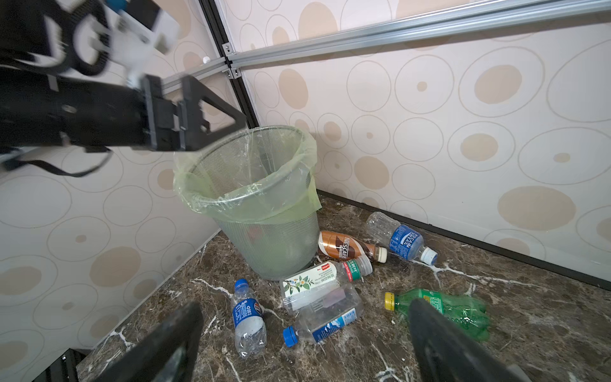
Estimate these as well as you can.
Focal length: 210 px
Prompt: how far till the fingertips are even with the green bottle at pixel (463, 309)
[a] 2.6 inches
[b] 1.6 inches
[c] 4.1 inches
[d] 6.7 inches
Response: d

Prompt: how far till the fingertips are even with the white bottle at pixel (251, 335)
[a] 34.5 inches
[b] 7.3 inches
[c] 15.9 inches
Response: b

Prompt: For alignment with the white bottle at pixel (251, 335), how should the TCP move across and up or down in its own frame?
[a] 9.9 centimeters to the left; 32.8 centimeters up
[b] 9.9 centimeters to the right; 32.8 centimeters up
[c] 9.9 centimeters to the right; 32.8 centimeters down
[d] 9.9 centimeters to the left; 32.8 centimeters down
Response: d

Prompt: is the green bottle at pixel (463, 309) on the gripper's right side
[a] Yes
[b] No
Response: a

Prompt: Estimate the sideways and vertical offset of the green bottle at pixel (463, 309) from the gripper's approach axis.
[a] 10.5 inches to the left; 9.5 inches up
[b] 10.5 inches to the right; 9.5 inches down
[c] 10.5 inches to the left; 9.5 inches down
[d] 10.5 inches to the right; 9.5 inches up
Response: b

